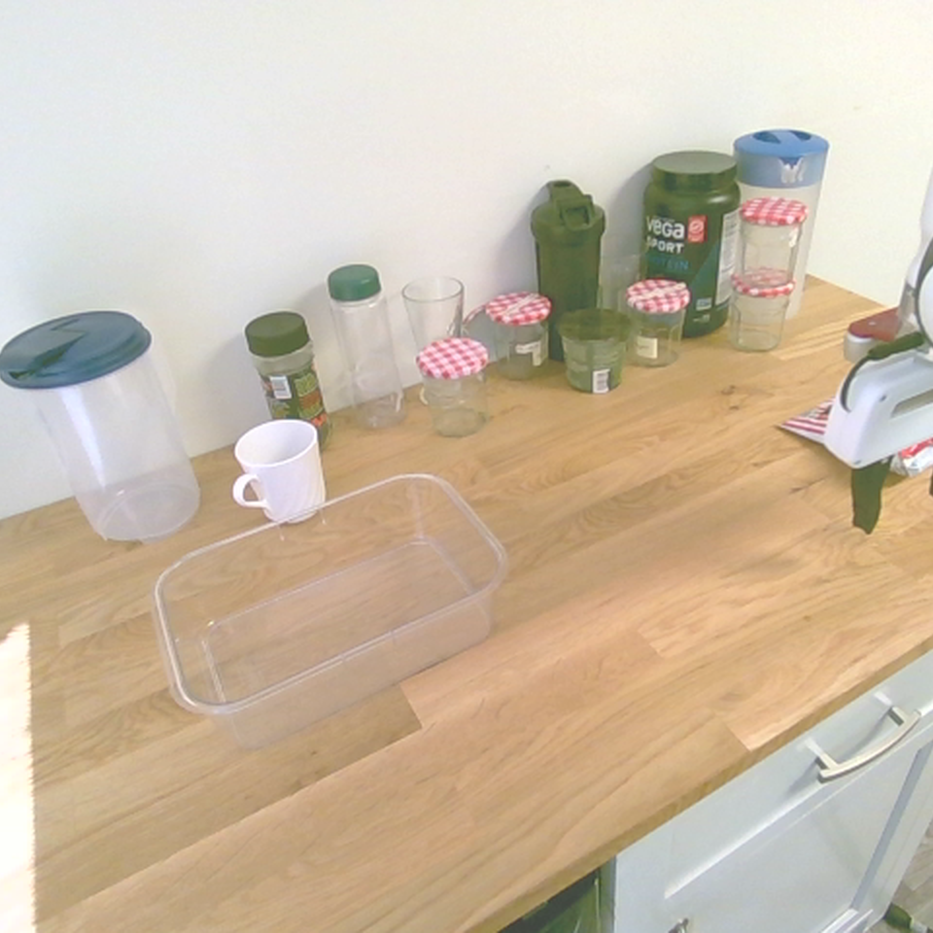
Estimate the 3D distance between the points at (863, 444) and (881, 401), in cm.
3.7
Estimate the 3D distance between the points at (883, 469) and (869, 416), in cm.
7.8
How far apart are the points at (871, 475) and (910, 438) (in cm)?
4.2
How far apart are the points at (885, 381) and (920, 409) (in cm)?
5.6
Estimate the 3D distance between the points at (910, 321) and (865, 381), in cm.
5.6
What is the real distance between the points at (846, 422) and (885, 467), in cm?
7.5
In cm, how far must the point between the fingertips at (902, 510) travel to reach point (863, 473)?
8.8
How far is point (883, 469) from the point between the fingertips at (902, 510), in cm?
9.1
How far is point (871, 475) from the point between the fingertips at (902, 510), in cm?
9.2
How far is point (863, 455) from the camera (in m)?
0.581
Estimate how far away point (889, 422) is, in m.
0.571
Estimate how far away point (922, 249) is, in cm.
53.8
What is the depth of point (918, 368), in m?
0.552
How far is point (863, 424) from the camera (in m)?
0.560
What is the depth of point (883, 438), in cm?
57.9
